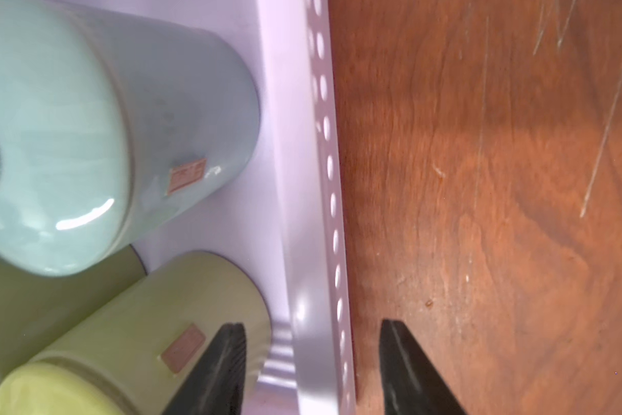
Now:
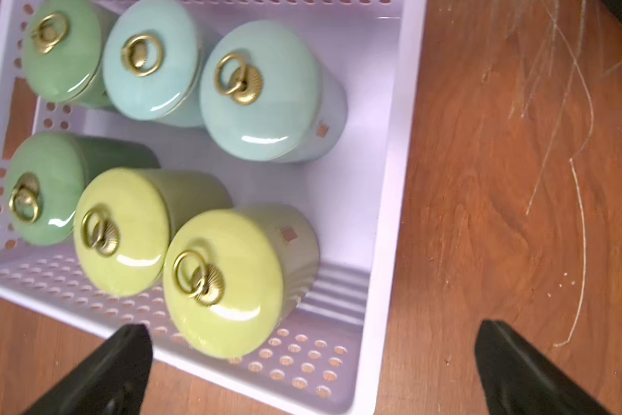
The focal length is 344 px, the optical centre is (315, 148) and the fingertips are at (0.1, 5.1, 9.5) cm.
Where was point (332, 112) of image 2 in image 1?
[206, 126]
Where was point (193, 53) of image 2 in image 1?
out of view
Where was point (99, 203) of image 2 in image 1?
out of view
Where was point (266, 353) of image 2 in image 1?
out of view
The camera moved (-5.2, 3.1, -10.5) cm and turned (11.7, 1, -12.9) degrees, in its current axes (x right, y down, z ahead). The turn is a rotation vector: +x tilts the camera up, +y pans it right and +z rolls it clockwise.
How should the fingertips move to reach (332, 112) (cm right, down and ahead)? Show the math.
Same point in image 1: (206, 126)
Lens distortion: small
Without the rotation = (206, 126) rotated by (-11.7, -1, 12.9) degrees = (199, 171)
Shift in x = 199 − 332 = -133 px
Pixels from centre = 199 − 315 = -116 px
Depth = (focal length × move right − pixels from centre × move ahead) / shift = (344 × (-5.2) − (-116) × (-10.5)) / (-133) = (-1788.8 − 1218) / (-133) = -3006.8 / (-133) = 22.6 cm
Right of the camera ≈ 1.1 cm
Down from the camera ≈ -2.2 cm
From the fingertips = (right, down, depth) − fingertips = (1.1, -2.2, 22.6) − (0.1, 5.1, 9.5) = (1.0, -7.3, 13.1) cm
Between the fingers? no
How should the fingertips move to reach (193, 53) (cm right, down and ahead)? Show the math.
Same point in image 1: out of view, so can't triangulate
Estimated depth ≈ 21.3 cm
Right of the camera ≈ -7.5 cm
Down from the camera ≈ -5.5 cm
From the fingertips = (right, down, depth) − fingertips = (-7.5, -5.5, 21.3) − (0.1, 5.1, 9.5) = (-7.6, -10.6, 11.8) cm
Between the fingers? no
